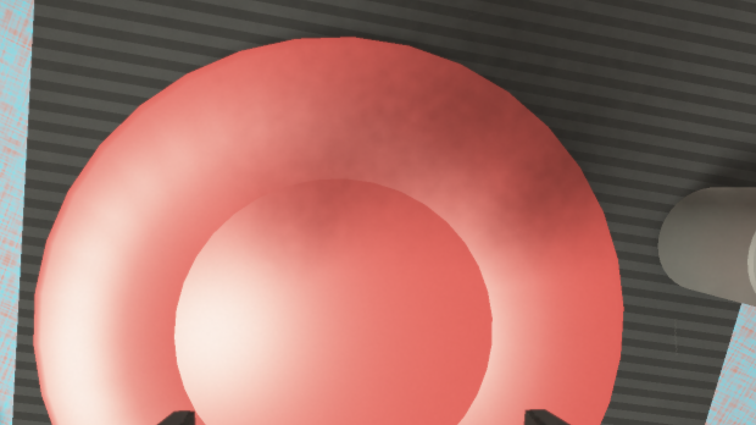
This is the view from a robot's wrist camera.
(1) How much left-right adjustment before the fingers are lined up with the cylinder at x=720, y=243?
Solution: Probably 15.5 cm to the right.
(2) Tell me the along-axis distance from the gripper's tips to the surface at x=618, y=160.
Solution: About 10.6 cm along the axis.
(3) In the image from the wrist camera, what shift lines the gripper up on the plate at x=331, y=312?
Solution: Move 0.7 cm to the left and 0.0 cm up to align with the plate at x=331, y=312.
(4) Should the end effector go left or right so it's aligned with the surface at x=515, y=70?
Solution: It's right for the surface at x=515, y=70.
